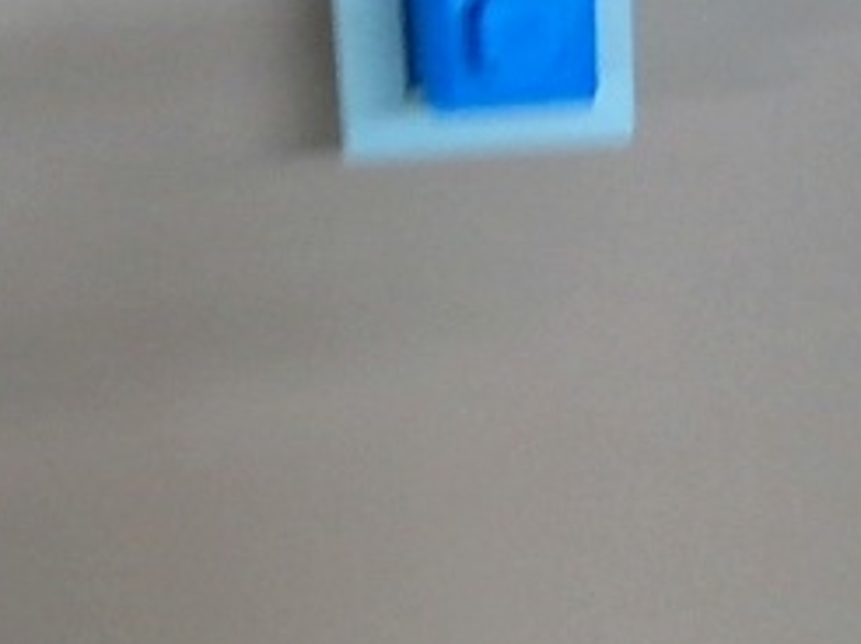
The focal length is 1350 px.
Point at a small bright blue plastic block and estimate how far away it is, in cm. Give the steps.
Location: (502, 8)
Edges: (409, 23), (598, 17)
Apparent size = √((598 - 409)² + (23 - 17)²) = 189 px
Real size ≈ 5.6 cm
Distance from the camera = focal length · real size / apparent size = 1350 · 5.6 / 189 = 40.0 cm
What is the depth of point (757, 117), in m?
0.500
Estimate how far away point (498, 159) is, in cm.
50.3
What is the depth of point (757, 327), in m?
0.518
